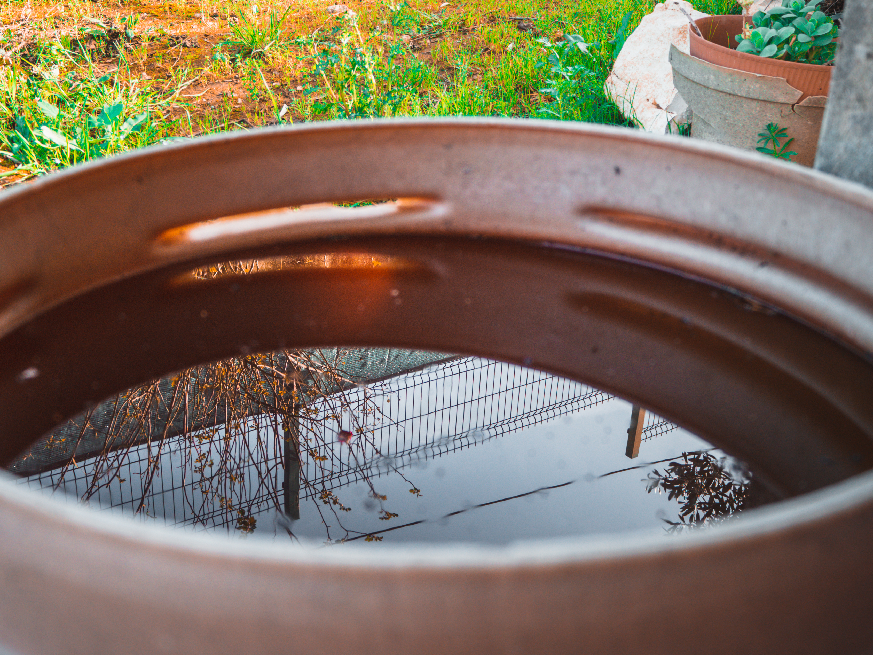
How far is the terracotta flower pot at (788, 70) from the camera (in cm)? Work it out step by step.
Edges: (690, 32), (828, 86)
Physical size ≈ 32.5 cm
Size in pixels = sqrt((828 - 690)^2 + (86 - 32)^2) = 148 px
Focal length ≈ 880 px
Depth = focal length * physical size / size in pixels = 880 * 32.5 / 148 = 193.2 cm
